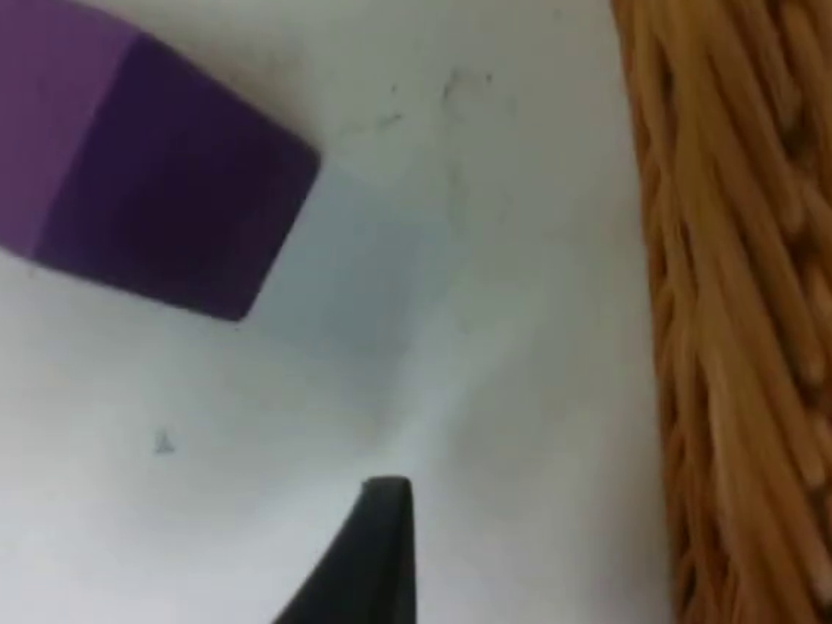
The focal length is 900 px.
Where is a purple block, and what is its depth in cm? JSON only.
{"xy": [149, 201], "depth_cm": 11.1}
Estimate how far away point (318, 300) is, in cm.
14.3
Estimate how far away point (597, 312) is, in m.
0.158
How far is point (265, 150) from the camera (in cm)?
12.7
